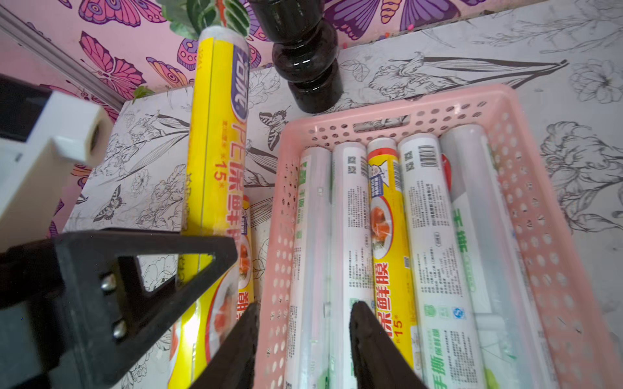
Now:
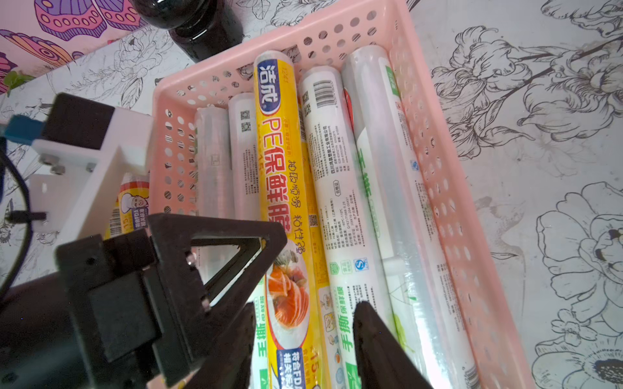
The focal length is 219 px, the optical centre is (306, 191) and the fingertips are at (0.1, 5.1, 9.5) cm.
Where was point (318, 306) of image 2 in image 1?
[410, 343]
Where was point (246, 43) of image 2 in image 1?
[368, 107]
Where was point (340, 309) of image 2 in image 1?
[434, 350]
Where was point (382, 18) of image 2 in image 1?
[490, 107]
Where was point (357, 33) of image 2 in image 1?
[463, 114]
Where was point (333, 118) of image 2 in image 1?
[435, 178]
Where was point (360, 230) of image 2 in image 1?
[458, 282]
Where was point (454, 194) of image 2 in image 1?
[565, 269]
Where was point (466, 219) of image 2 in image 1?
[580, 294]
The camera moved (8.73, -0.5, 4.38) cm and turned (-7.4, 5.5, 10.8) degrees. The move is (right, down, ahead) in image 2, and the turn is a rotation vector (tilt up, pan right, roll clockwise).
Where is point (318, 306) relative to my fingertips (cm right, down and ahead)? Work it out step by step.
Match in image 1: (410, 343)
Lens distortion: small
With the camera's turn undone = (410, 343) rotated by (7.4, -5.5, -10.8) degrees = (400, 282)
Disparity in x = 400 - 318 = 82 px
Pixels from centre = 400 - 306 = 94 px
Depth = (focal length * move right - pixels from centre * move ahead) / disparity = (219 * 8.73 - 94 * 4.38) / 82 = (1911.87 - 411.72) / 82 = 1500.15 / 82 = 18.3 cm
Right of the camera ≈ 1.0 cm
Down from the camera ≈ 9.0 cm
From the fingertips = (right, down, depth) - fingertips = (1.0, 9.0, 18.3) - (0.1, 5.1, 9.5) = (0.9, 3.9, 8.8) cm
Between the fingers? no
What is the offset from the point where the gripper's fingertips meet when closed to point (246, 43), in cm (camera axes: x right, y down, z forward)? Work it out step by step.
Match in image 1: (368, 107)
Lens distortion: small
With the camera's turn undone = (368, 107) rotated by (7.4, -5.5, -10.8) degrees = (329, 66)
Disparity in x = 329 - 246 = 83 px
Pixels from centre = 329 - 306 = 23 px
Depth = (focal length * move right - pixels from centre * move ahead) / disparity = (219 * 8.73 - 23 * 4.38) / 83 = (1911.87 - 100.74) / 83 = 1811.13 / 83 = 21.8 cm
Right of the camera ≈ -5.9 cm
Down from the camera ≈ -13.7 cm
From the fingertips = (right, down, depth) - fingertips = (-5.9, -13.7, 21.8) - (0.1, 5.1, 9.5) = (-6.0, -18.8, 12.3) cm
Between the fingers? no
